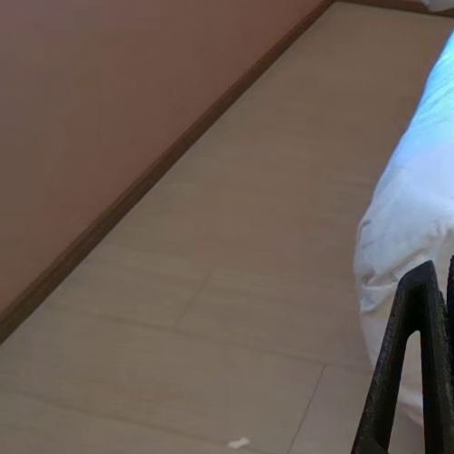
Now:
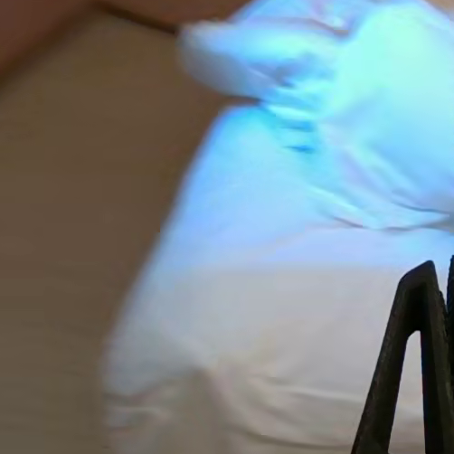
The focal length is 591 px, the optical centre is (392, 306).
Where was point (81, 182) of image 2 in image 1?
[328, 145]
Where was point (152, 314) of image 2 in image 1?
[404, 182]
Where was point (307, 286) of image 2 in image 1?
out of view
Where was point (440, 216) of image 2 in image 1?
out of view
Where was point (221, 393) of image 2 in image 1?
out of view
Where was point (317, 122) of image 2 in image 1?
out of view
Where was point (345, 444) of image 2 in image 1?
out of view
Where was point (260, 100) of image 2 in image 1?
out of view
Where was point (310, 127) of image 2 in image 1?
out of view
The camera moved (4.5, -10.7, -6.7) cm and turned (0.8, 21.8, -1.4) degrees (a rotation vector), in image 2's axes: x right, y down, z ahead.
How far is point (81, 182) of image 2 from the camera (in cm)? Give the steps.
Match in image 1: (328, 145)
Lens distortion: small
Corrected for the turn = (328, 145) rotated by (-0.8, -21.8, 1.4) degrees = (84, 130)
Shift in y = 130 - 182 = -52 px
Pixels from centre = 130 - 306 = -176 px
Depth = (focal length · move down - pixels from centre · move ahead) / shift = (591 · (-10.7) - (-176) · (-6.7)) / (-52) = (-6323.7 - 1179.2) / (-52) = -7502.9 / (-52) = 144.3 cm
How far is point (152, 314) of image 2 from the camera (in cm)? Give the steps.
Match in image 1: (404, 182)
Lens distortion: small
Corrected for the turn = (404, 182) rotated by (-0.8, -21.8, 1.4) degrees = (173, 180)
Shift in y = 180 - 314 = -134 px
Pixels from centre = 180 - 306 = -126 px
Depth = (focal length · move down - pixels from centre · move ahead) / shift = (591 · (-10.7) - (-126) · (-6.7)) / (-134) = (-6323.7 - 844.2) / (-134) = -7167.9 / (-134) = 53.5 cm
